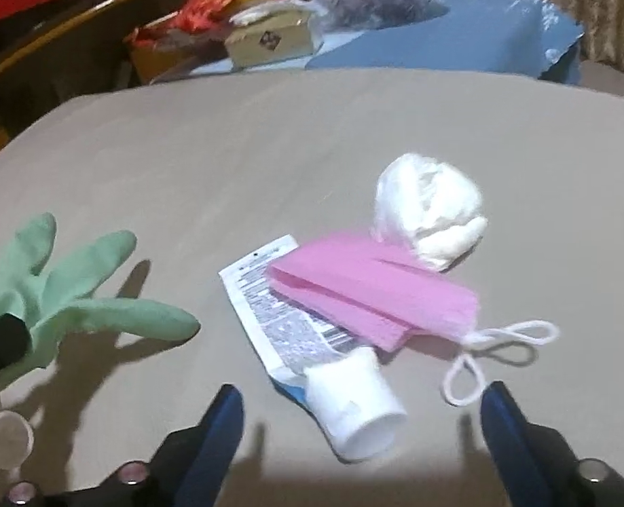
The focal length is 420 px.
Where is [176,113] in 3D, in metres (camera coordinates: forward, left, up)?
(0.475, 0.169, 0.172)

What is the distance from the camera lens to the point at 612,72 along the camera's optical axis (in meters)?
1.491

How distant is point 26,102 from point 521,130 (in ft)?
4.797

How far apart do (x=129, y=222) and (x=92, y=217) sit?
0.060 m

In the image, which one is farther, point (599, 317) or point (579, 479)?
point (599, 317)

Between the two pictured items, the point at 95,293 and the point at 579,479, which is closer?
the point at 579,479

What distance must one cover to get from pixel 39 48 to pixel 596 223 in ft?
4.734

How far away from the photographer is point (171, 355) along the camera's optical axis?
7.64 inches

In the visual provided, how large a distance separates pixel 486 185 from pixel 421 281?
106mm

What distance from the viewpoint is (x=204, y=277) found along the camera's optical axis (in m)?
0.231

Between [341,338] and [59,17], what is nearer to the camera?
[341,338]

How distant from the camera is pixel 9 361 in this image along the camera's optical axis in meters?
0.130

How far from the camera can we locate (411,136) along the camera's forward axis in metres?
0.289

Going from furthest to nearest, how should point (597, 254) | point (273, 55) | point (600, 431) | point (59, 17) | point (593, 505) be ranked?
point (59, 17)
point (273, 55)
point (597, 254)
point (600, 431)
point (593, 505)

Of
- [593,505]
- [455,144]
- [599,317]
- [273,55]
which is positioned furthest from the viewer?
[273,55]

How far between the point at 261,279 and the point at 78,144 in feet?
1.583

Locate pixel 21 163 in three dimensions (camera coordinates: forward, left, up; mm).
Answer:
(596, 518, 165)

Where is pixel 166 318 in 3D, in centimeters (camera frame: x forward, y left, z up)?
(18.5, 6.8, -2.9)

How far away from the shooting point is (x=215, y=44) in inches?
23.20

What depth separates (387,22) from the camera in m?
0.578

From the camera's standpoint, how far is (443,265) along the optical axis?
0.181m

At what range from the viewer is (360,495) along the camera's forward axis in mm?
125

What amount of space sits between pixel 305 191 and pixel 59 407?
198 mm
